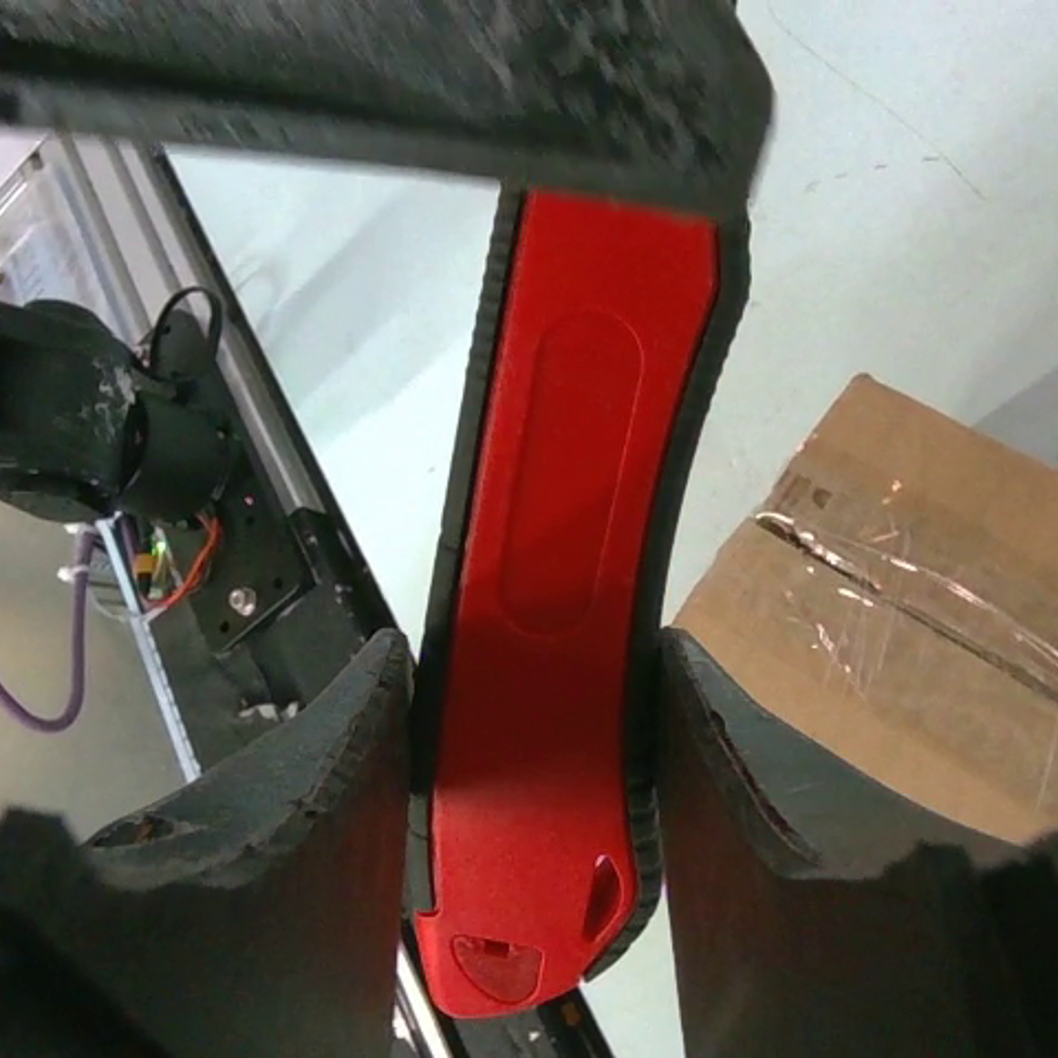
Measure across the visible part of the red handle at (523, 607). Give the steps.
Physical span ~ 2.4 cm
Edges: (452, 597), (631, 622)
Span in the image = sqrt((631 - 452)**2 + (622 - 597)**2) = 181 px
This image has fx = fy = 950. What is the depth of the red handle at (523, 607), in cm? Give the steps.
Distance from the camera = focal length * physical span / span in the image = 950 * 2.4 / 181 = 12.6 cm
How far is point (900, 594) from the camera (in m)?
0.237
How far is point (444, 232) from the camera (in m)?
0.485
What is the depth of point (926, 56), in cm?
38.8
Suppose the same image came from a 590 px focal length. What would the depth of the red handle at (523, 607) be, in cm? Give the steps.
Distance from the camera = focal length * physical span / span in the image = 590 * 2.4 / 181 = 7.8 cm
